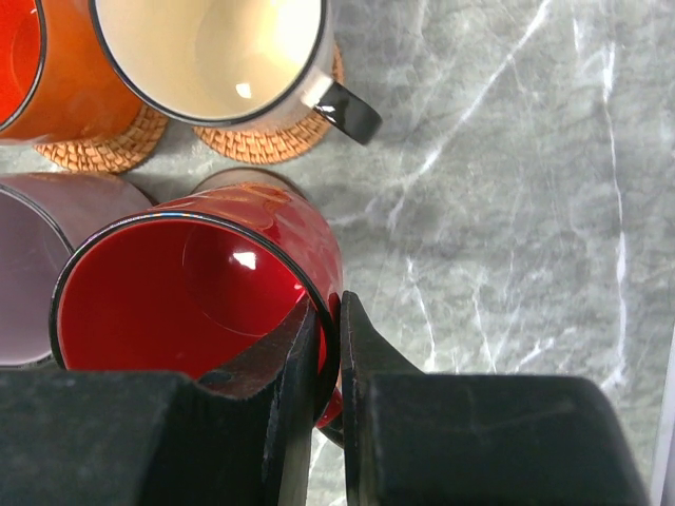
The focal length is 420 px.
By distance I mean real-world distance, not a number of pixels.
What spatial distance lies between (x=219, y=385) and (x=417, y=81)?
0.217m

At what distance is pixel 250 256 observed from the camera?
18.9 cm

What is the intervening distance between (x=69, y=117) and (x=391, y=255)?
18.5 centimetres

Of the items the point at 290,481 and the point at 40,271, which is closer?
the point at 290,481

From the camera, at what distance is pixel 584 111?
238mm

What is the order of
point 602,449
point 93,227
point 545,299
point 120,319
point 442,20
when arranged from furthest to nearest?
1. point 545,299
2. point 442,20
3. point 93,227
4. point 120,319
5. point 602,449

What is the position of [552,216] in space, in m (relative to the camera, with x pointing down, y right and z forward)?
(-0.021, 0.126, 0.252)

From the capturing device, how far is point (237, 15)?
0.729 feet

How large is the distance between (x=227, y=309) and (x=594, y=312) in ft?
0.741

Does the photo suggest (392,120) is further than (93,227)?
Yes

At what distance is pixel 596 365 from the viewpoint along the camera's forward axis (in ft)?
0.889

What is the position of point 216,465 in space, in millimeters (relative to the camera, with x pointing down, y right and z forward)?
(21, -13, 41)

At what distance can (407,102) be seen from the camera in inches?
9.54

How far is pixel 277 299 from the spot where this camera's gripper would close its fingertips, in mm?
50

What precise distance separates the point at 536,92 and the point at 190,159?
21.0 cm

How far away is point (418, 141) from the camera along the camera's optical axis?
24.7 centimetres

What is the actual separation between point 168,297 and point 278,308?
4.8cm

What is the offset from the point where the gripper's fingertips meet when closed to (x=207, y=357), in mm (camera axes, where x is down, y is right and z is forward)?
(27, -54, 28)

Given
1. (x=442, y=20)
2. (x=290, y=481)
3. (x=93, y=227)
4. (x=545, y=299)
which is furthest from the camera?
(x=545, y=299)

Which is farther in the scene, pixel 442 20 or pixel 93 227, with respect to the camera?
pixel 442 20

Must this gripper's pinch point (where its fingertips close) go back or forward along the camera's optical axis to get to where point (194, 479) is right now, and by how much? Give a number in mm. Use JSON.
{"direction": "back", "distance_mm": 114}

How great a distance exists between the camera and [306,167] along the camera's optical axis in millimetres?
254

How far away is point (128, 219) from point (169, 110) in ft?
0.205

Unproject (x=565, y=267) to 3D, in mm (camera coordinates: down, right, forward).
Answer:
(10, 138, 258)

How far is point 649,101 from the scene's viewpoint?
0.235 meters

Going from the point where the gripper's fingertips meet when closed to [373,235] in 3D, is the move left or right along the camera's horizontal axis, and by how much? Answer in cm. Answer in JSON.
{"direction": "right", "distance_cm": 2.3}

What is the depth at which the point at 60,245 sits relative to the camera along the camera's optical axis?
0.851 feet
